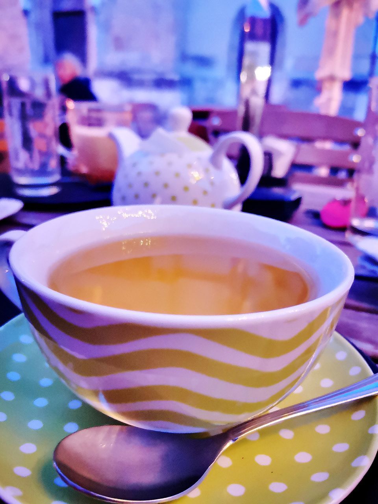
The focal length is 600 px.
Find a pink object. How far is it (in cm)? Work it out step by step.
Position in the image: (340, 212)
Opposite edges: (320, 219), (367, 204)
Size in the image = sqrt((367 - 320)^2 + (219 - 204)^2) = 49 px
Physical size: about 6.2 cm
Depth = focal length * physical size / size in the image = 600 * 6.2 / 49 = 75.9 cm
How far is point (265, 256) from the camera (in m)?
0.56
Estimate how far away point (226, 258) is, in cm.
56.3
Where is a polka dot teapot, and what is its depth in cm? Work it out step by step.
Position in the image: (181, 167)
Opposite edges: (119, 164), (261, 170)
Size in the image = sqrt((261 - 119)^2 + (170 - 164)^2) = 142 px
Physical size: about 16.5 cm
Depth = focal length * physical size / size in the image = 600 * 16.5 / 142 = 69.7 cm
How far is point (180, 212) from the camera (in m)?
0.58
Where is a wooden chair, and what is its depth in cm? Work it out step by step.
Position in the image: (297, 129)
Opposite edges: (194, 115), (359, 145)
Size in the image = sqrt((359 - 194)^2 + (145 - 115)^2) = 168 px
Physical size: about 49.9 cm
Depth = focal length * physical size / size in the image = 600 * 49.9 / 168 = 178.2 cm
